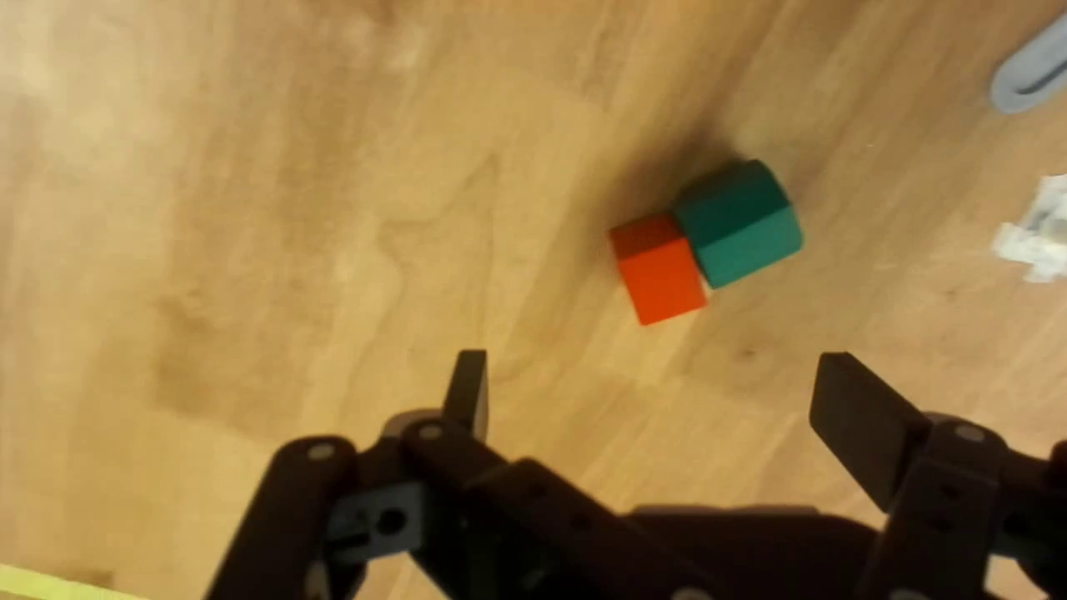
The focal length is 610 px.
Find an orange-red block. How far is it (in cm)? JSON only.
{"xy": [653, 255], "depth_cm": 23.2}
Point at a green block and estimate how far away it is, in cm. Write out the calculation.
Position in the image: (735, 215)
Edge pixels: (690, 244), (787, 199)
Span in pixels = √((787 - 690)² + (244 - 199)²) = 107 px
Physical span ≈ 3.8 cm
Distance from the camera = focal length · physical span / span in pixels = 610 · 3.8 / 107 = 21.7 cm
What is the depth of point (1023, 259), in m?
0.271
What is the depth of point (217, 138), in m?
0.243
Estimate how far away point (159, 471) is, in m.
0.323
